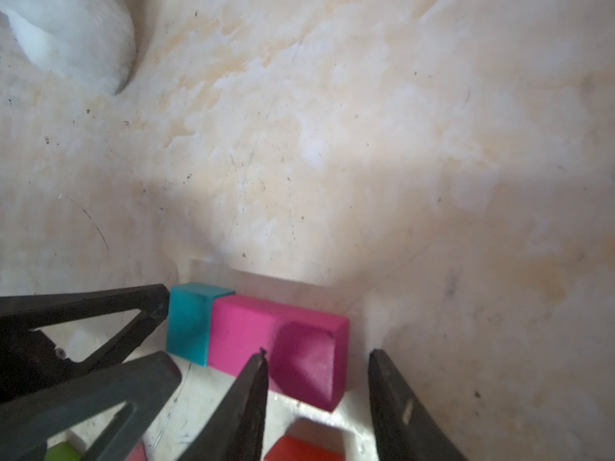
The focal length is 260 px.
Work out how far left or right the pink block at (303, 337) is from the claw. (in cm) Left: 0.4 centimeters.
Work out how far left or right the teal block at (193, 298) is from the claw. (in cm) Left: 5.7 centimeters.
How far to go forward till I'm level with the pink block at (303, 337)? (in cm) 0.6 centimeters.
How far to go forward till I'm level with the teal block at (193, 298)? (in cm) 3.2 centimeters.
Measure how far the pink block at (303, 337) sits above or below the gripper's centerline in the wrist view. (in cm) Up: 1.1 centimeters.
